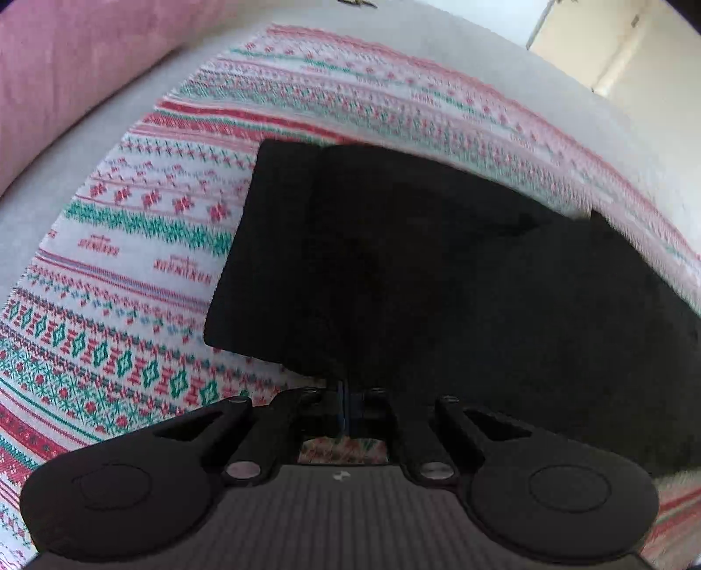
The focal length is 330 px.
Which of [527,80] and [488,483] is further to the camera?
[527,80]

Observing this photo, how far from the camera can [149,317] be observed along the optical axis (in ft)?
0.50

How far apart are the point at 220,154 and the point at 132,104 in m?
0.15

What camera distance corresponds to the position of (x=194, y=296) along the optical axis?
0.16 metres

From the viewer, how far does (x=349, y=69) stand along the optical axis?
0.987ft

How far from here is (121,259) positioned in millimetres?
163

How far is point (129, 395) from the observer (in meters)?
0.14

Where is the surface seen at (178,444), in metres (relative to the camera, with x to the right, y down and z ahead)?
(-0.039, 0.035, 0.066)

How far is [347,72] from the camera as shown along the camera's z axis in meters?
0.30

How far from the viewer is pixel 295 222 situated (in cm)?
17.4

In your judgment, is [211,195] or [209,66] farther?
[209,66]

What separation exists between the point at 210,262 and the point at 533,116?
0.46m

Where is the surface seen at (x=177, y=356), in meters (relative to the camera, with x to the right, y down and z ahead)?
(-0.083, 0.028, 0.149)

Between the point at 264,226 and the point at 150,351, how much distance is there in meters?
0.09

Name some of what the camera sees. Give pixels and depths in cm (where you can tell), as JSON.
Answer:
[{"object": "pink cushion", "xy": [65, 66]}, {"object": "black pants", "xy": [438, 272]}, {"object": "white bed", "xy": [504, 66], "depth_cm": 44.9}]

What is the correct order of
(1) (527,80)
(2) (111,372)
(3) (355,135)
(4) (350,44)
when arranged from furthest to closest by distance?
1. (1) (527,80)
2. (4) (350,44)
3. (3) (355,135)
4. (2) (111,372)

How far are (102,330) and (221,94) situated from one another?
0.23m

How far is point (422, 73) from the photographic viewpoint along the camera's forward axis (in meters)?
0.33
